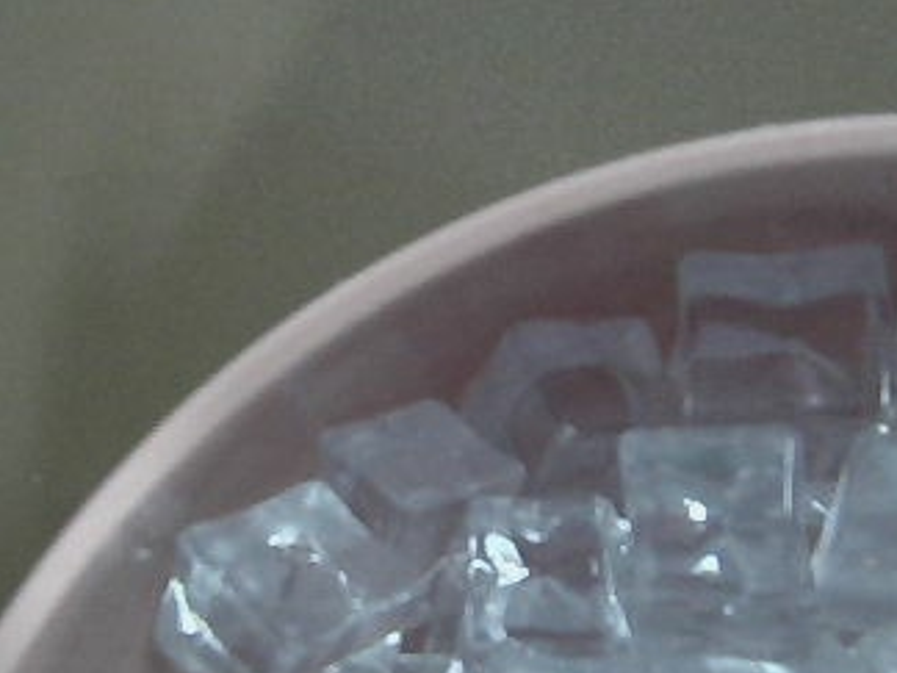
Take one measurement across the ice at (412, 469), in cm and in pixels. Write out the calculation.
Actual span ≈ 1.9 cm
Edges: (362, 520), (460, 422)
Span in the image = √((460 - 362)² + (520 - 422)²) = 139 px
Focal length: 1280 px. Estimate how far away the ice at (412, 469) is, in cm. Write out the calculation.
Distance = focal length · actual span / span in the image = 1280 · 1.9 / 139 = 17.5 cm
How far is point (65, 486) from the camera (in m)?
0.216
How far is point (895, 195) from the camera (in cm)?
12.9
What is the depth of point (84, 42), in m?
0.209
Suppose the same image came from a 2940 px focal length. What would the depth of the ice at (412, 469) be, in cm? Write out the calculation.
Distance = focal length · actual span / span in the image = 2940 · 1.9 / 139 = 40.2 cm
